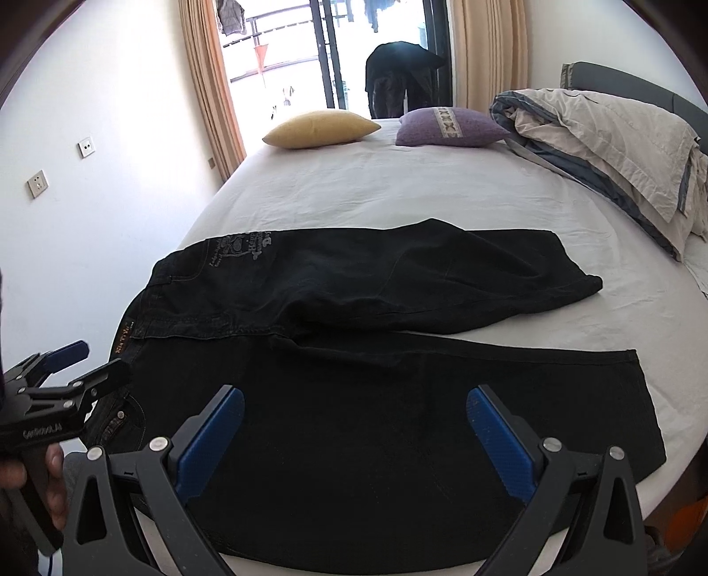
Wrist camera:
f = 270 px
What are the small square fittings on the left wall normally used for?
Plugging in electrical devices.

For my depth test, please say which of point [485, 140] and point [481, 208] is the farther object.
point [485, 140]

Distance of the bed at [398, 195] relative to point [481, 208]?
7.0 inches

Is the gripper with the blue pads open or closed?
It is open.

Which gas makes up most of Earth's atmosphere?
Nitrogen.

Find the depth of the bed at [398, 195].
21.4 inches

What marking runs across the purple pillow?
A pale patterned band.

